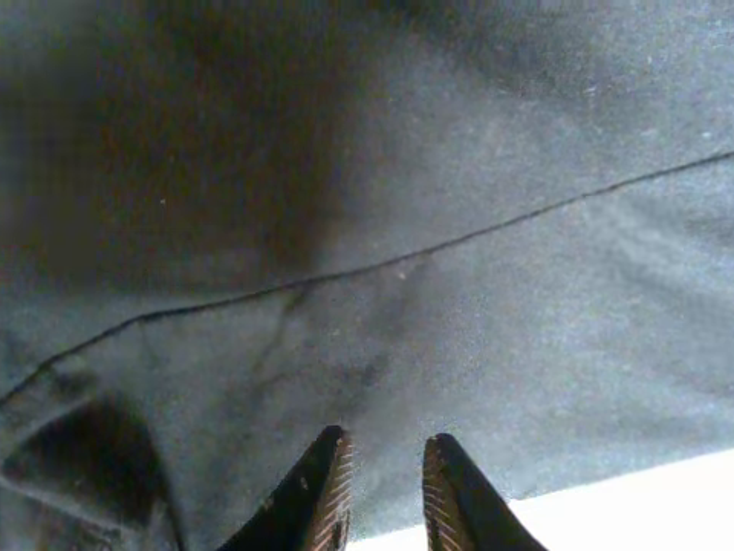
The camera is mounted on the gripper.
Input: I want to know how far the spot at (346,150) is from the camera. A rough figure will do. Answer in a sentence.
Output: I'd estimate 124 mm.
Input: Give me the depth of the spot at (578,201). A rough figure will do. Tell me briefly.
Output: Roughly 135 mm.
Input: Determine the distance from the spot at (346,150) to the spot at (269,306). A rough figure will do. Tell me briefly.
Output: 46 mm or so.
